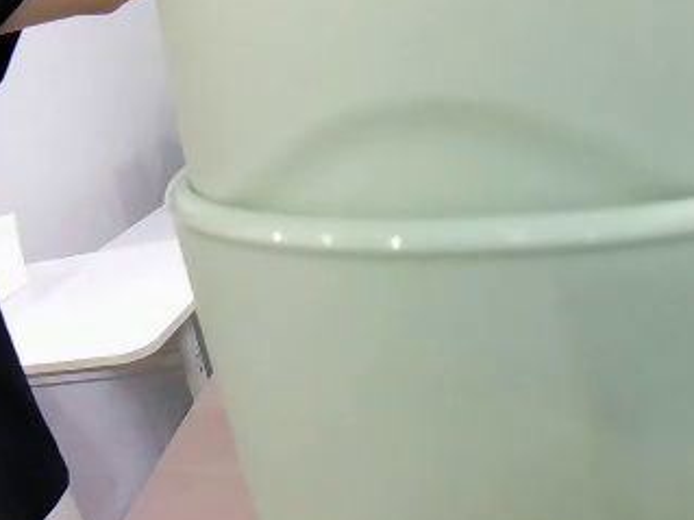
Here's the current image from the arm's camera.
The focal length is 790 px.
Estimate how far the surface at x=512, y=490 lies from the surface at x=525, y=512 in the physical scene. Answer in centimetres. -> About 0.3 centimetres.
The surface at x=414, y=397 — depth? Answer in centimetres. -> The camera is 6.9 centimetres from the surface at x=414, y=397.
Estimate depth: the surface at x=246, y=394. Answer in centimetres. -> It's 8.2 centimetres away.
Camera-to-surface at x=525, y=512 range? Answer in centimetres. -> Approximately 7.1 centimetres.
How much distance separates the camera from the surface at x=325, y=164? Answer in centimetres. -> 6.6 centimetres from the camera.
